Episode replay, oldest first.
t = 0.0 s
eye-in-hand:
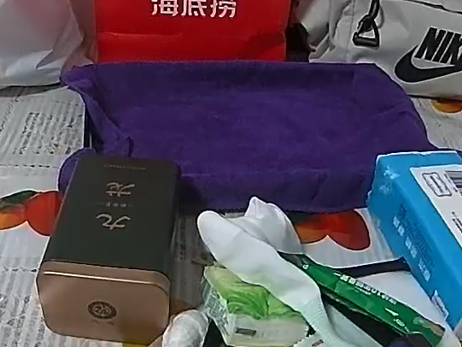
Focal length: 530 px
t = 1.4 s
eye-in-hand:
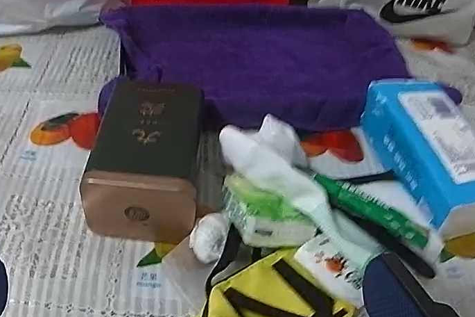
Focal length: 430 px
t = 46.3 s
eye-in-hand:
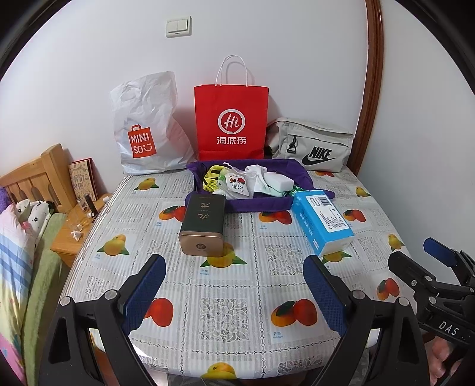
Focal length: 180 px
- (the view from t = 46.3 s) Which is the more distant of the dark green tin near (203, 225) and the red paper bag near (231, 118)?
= red paper bag
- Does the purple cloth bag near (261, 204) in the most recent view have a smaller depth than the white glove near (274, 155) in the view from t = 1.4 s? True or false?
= False.
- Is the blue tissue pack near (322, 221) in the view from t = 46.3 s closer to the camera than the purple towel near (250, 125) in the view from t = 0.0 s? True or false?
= True.
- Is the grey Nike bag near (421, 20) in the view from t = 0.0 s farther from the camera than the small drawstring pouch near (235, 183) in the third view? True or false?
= True.
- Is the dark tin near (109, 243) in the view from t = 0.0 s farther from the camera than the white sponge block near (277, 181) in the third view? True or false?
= False.
